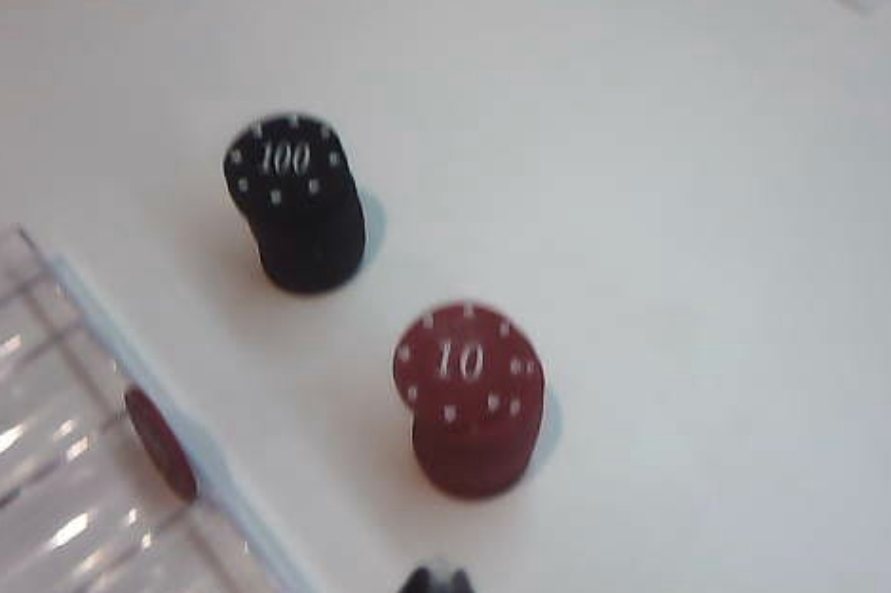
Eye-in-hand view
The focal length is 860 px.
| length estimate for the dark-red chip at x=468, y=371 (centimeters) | 5.9 |
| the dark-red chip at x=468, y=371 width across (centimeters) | 3.7 |
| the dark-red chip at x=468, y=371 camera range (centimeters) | 24.3 |
